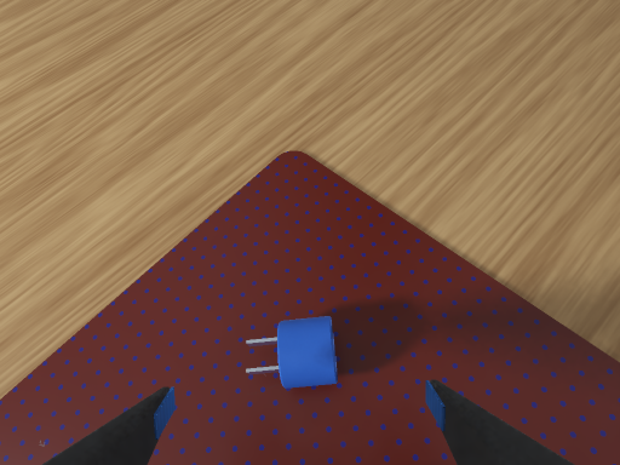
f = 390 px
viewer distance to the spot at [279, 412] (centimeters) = 18.1
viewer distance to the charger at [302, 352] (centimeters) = 16.6
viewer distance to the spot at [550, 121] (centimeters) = 25.0
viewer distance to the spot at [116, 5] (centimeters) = 36.6
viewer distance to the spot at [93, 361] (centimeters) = 20.1
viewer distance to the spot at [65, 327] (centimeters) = 21.4
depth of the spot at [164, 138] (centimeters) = 27.6
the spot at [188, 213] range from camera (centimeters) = 24.3
